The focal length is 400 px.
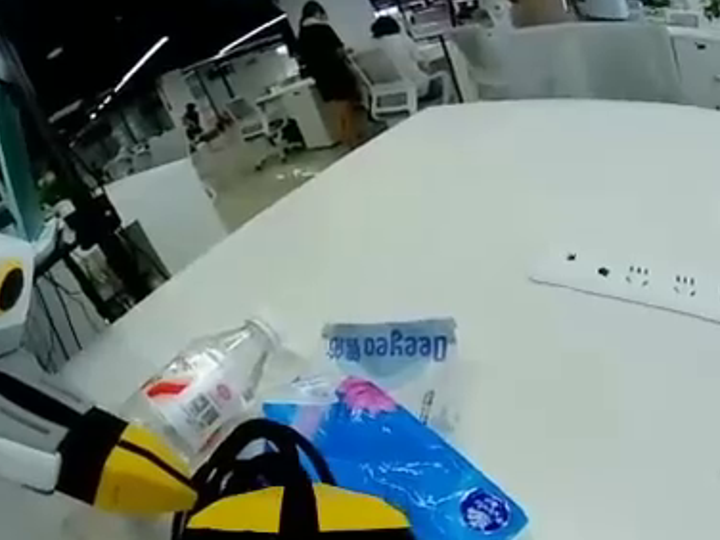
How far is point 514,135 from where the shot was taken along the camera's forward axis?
60.3 cm

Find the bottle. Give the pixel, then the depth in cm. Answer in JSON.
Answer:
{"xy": [202, 385], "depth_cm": 23.9}

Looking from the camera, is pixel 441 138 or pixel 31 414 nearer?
pixel 31 414

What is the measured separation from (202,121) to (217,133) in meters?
0.37

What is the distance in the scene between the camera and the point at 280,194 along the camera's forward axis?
11.054ft

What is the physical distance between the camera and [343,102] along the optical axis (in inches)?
132.45

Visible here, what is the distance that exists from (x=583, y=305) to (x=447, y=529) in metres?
0.19

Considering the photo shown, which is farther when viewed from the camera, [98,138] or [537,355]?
[98,138]

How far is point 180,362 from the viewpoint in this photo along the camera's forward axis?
0.25 metres

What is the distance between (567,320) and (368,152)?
57.8 cm

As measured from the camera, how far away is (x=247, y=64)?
16.711 feet

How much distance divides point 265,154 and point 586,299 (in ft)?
15.61

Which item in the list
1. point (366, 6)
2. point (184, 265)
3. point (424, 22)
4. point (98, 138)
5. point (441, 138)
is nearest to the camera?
point (441, 138)

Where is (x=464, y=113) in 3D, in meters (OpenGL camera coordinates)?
(0.231, 0.332, -0.804)

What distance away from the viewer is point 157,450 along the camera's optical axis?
0.17 meters

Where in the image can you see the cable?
[249, 443]

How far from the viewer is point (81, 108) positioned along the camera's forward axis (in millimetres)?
4158

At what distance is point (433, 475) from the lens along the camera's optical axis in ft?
0.56

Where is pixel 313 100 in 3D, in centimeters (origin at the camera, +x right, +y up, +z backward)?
(-42.3, 174.3, -388.2)
